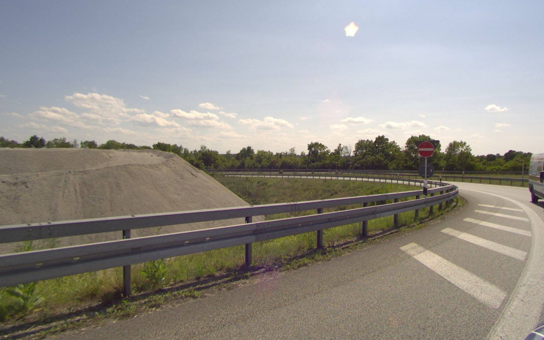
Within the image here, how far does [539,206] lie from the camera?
1447 centimetres

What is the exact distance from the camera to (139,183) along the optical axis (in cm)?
3443

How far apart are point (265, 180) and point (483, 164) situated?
47.9m

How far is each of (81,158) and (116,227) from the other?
17.0 metres

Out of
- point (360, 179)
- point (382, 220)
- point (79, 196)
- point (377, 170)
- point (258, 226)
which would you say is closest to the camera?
point (382, 220)

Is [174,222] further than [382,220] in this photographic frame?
Yes

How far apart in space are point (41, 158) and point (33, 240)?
16323 mm

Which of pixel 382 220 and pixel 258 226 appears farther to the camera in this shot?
pixel 258 226

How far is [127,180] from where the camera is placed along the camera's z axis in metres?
34.1

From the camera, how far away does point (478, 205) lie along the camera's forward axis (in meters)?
15.8

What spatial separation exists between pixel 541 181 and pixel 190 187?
32.5 metres

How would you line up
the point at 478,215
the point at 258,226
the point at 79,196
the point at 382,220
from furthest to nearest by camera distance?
1. the point at 258,226
2. the point at 79,196
3. the point at 478,215
4. the point at 382,220

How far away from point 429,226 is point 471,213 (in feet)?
13.0

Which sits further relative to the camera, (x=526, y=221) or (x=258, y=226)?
(x=258, y=226)

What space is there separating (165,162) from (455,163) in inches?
2517

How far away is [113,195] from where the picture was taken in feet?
105

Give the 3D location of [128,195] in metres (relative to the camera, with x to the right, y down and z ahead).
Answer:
(-13.98, 2.39, 32.45)

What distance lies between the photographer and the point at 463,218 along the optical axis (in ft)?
35.8

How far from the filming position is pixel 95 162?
41889 millimetres

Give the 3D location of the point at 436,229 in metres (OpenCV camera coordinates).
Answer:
(4.46, 1.56, 8.94)

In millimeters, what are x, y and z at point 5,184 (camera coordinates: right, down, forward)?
(-23718, 1250, 29781)

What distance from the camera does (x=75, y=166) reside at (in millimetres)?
39625

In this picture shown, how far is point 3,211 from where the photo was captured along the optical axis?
27283mm
